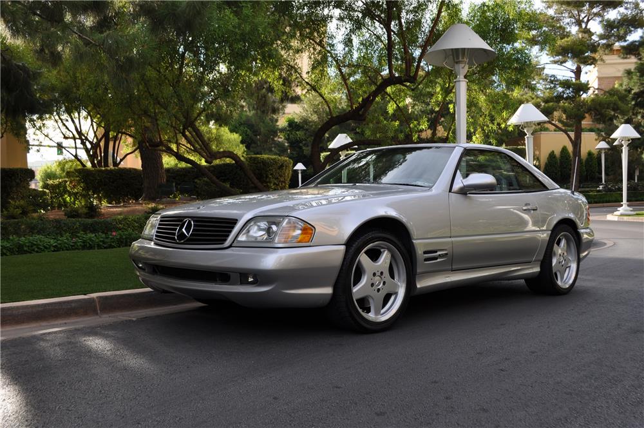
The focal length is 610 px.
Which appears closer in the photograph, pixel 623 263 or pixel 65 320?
pixel 65 320

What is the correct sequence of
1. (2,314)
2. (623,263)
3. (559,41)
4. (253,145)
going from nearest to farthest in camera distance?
(2,314), (623,263), (559,41), (253,145)

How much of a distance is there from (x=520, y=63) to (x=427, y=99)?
3708 millimetres

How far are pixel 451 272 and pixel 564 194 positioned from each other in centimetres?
214

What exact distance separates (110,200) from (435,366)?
21.4m

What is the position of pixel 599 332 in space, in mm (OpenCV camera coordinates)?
(2196, 934, 4855)

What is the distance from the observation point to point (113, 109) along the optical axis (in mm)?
12391

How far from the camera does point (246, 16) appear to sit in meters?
10.9

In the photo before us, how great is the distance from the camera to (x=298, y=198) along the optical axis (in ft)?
15.6

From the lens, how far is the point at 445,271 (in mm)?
5184

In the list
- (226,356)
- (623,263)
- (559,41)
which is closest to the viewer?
(226,356)

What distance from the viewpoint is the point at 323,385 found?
11.6 ft

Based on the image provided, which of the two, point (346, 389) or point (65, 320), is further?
point (65, 320)

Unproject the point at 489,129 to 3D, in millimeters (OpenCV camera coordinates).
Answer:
(4852, -2459, 17844)

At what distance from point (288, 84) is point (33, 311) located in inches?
439

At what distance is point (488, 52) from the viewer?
9.39 m

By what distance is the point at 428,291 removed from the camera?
5.04m

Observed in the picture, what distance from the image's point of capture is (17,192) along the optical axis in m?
20.2

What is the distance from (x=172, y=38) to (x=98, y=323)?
7.15 meters

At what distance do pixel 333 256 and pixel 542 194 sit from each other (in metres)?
2.92

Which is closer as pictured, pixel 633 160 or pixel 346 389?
pixel 346 389

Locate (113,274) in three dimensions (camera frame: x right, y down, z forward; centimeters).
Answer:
(-243, 70, 714)

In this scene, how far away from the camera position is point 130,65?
9.61 m
